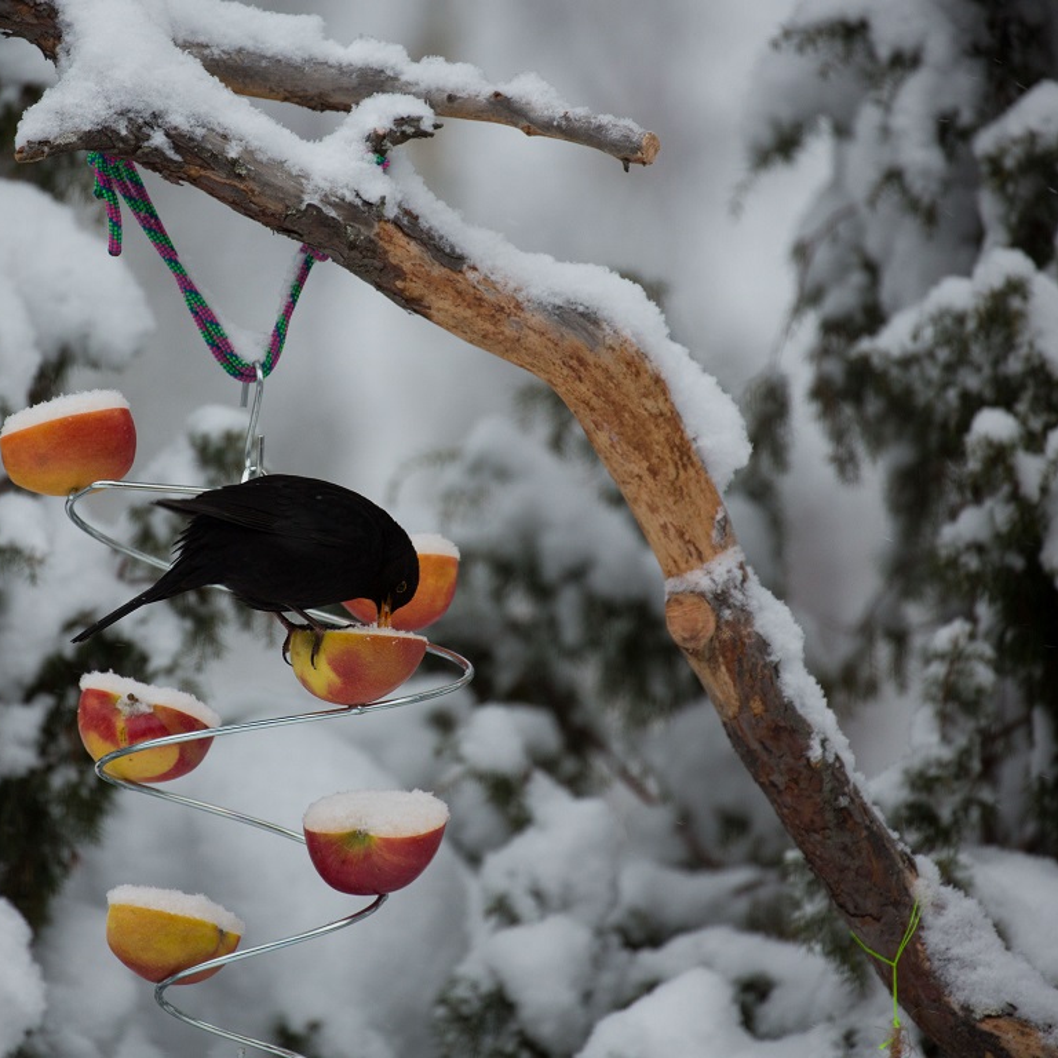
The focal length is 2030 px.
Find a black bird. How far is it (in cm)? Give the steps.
Location: (285, 551)
Endpoints: (73, 639), (412, 547)
Apparent size = sqrt((412 - 73)^2 + (639 - 547)^2) = 351 px
True size ≈ 18.0 cm
Depth = focal length * true size / apparent size = 2030 * 18.0 / 351 = 104.1 cm
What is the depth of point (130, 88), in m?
1.048
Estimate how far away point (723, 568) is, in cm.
111.6
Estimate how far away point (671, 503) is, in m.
1.122
